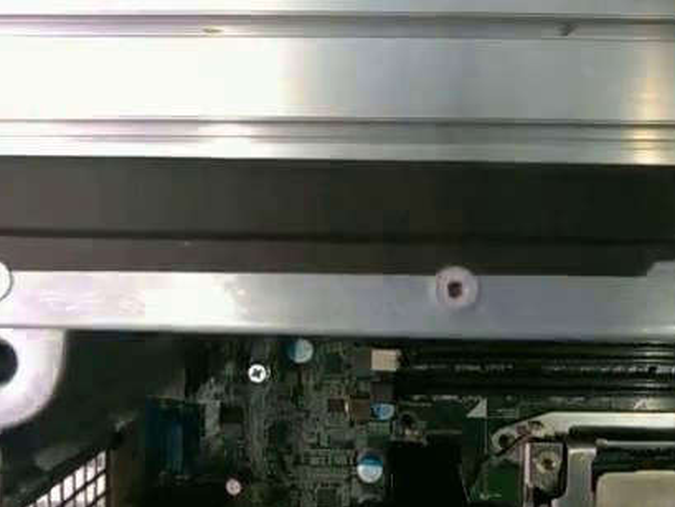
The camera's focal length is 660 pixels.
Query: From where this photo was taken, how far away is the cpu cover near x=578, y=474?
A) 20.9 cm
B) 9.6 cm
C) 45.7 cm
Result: A) 20.9 cm
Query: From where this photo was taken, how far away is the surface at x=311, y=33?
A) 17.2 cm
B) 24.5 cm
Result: B) 24.5 cm
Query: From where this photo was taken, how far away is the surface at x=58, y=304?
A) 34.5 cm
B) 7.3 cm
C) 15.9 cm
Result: B) 7.3 cm
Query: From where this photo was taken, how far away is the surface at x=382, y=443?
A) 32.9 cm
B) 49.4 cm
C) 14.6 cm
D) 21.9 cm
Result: D) 21.9 cm
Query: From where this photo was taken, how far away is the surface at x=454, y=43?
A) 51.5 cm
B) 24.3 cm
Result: B) 24.3 cm
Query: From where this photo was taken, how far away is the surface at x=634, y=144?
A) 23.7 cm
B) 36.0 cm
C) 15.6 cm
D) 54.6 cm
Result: A) 23.7 cm
